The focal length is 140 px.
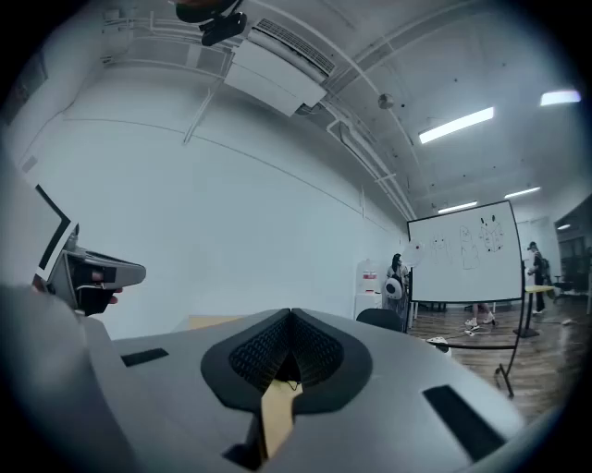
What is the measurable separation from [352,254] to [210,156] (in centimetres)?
191.3

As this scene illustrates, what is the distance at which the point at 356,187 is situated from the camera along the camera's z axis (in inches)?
83.94

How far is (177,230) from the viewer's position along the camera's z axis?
73.1 centimetres

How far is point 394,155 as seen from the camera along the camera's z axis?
227.0cm

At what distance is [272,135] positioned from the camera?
124.8 cm

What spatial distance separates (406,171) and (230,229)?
3832 millimetres

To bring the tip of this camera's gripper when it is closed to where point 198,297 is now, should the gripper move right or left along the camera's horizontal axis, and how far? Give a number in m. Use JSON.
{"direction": "left", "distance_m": 0.602}

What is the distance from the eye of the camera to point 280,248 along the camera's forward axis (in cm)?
116.4

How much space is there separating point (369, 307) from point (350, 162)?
230.8cm

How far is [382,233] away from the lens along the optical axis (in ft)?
8.483

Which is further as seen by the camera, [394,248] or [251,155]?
[394,248]

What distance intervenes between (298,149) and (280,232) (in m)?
1.033

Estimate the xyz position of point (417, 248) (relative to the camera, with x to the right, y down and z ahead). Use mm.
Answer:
(1281, 79, 1154)

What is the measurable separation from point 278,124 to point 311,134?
0.531 meters

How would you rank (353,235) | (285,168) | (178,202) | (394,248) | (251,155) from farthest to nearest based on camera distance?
1. (394,248)
2. (353,235)
3. (285,168)
4. (251,155)
5. (178,202)

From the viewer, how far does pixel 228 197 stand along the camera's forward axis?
3.126ft

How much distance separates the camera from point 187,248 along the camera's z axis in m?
0.760

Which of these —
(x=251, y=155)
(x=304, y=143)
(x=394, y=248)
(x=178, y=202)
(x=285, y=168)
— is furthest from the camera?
(x=394, y=248)

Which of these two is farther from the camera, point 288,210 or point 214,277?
point 288,210

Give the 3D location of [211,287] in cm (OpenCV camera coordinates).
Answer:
(-53.9, 31.3, 81.8)

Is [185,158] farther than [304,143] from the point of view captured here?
No

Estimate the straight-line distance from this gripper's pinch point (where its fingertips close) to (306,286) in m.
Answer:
1.241

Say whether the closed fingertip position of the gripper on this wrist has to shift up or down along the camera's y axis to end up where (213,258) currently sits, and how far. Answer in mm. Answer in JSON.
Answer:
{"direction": "down", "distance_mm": 66}

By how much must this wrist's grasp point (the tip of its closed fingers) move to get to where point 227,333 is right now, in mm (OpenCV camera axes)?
(-30, -1, -40)

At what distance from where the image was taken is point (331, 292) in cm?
147.7

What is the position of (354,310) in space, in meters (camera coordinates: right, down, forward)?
(0.841, 0.965, 1.698)

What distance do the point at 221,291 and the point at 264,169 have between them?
105.0cm
